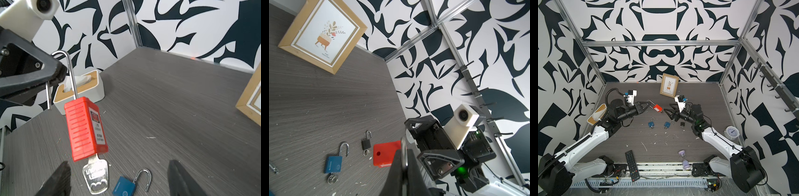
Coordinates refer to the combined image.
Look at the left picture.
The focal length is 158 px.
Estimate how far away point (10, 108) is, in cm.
65.8
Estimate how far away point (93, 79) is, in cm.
59.6
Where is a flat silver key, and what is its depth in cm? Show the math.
Pixel: (96, 176)
Edges: (85, 179), (108, 170)
Span in pixels = √((108 − 85)² + (179 − 170)²) = 25 px
Real span ≈ 1.9 cm
Distance = focal length × real span ÷ span in pixels = 158 × 1.9 ÷ 25 = 12.0 cm
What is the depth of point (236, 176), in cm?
27.8
